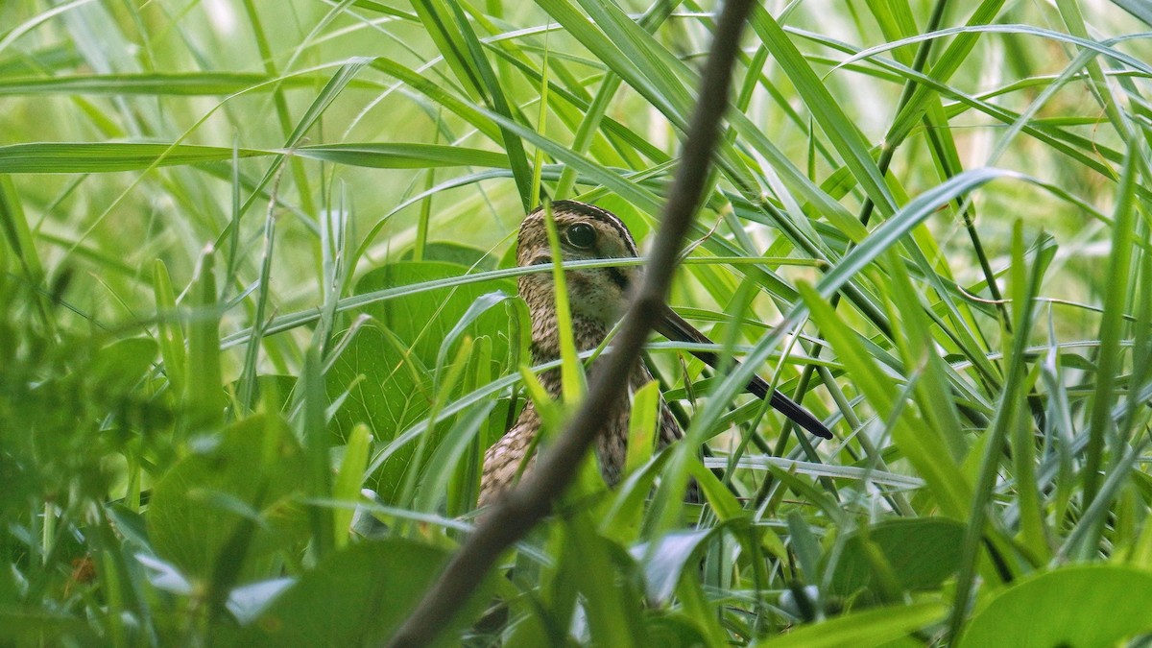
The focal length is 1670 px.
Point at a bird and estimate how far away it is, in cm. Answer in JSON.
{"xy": [592, 332], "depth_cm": 45.4}
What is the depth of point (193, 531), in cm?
29.3
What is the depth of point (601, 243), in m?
0.44
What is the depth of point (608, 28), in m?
0.35
